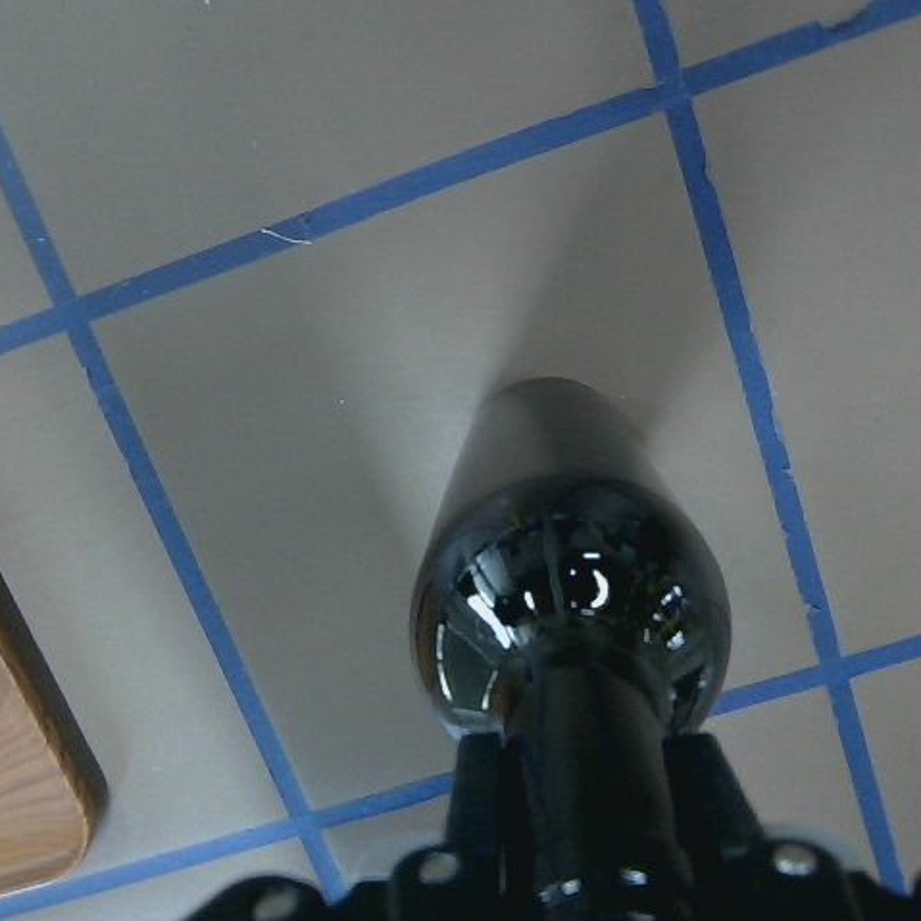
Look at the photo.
How far apart are the jaw tips and the wooden tray at 2,781, in cm? Answer in a sentence.

From the end effector fingertips to the wooden tray at 2,781 it is 35.0 centimetres.

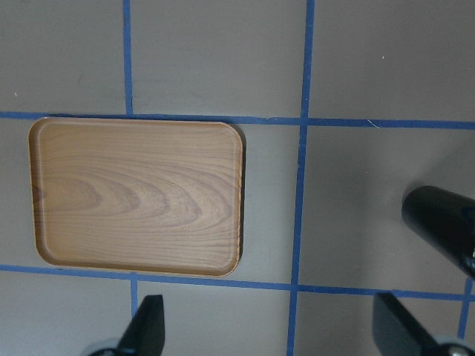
How far apart are the jaw tips and the wooden tray at 134,194, in cm? Answer in a sentence.

From the end effector fingertips to the wooden tray at 134,194 it is 37.7 centimetres.

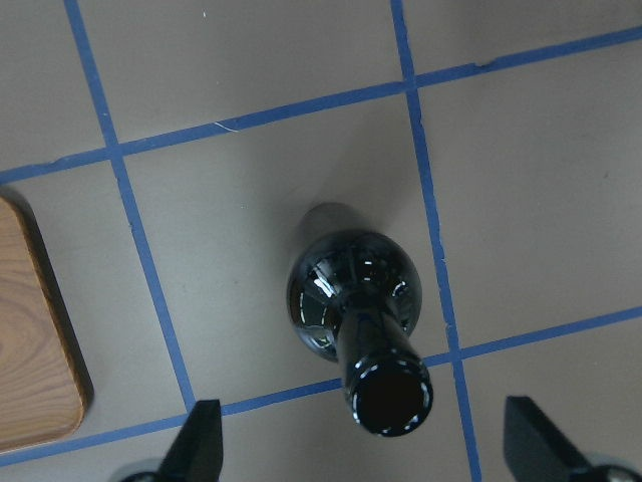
How far apart are the jaw tips and the wooden tray at 41,392, in cm? Answer in a sentence.

From the end effector fingertips to the wooden tray at 41,392 it is 36.0 centimetres.

